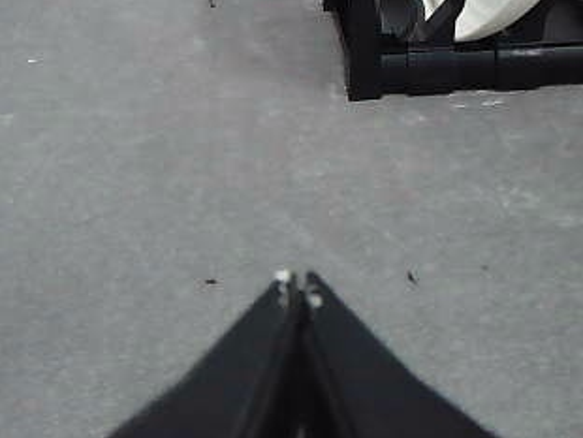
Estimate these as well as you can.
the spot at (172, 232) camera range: 33.7 cm.
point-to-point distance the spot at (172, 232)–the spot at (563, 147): 17.8 cm.
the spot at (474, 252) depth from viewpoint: 32.7 cm.
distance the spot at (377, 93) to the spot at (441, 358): 16.7 cm.
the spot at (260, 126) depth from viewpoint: 39.7 cm.
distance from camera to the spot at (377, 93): 41.5 cm.
